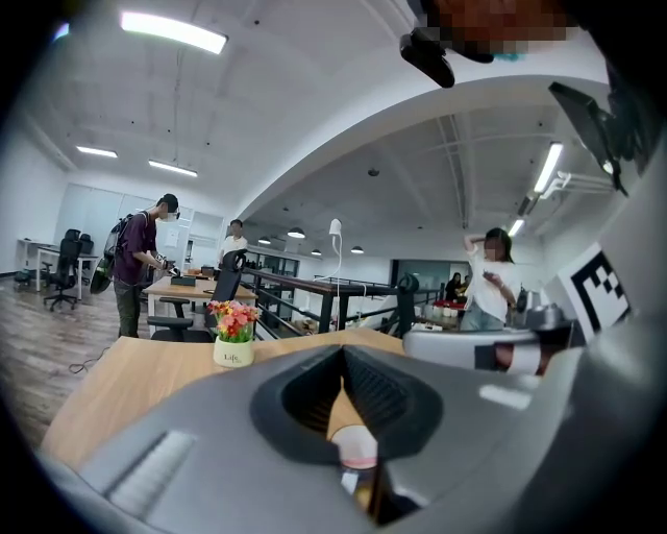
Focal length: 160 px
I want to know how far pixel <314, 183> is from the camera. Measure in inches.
Maybe 139.6 in.

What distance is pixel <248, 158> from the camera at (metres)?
Close to 2.771 m.

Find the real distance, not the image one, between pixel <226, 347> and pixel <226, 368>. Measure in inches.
approx 2.5 in

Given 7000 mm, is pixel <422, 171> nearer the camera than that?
yes

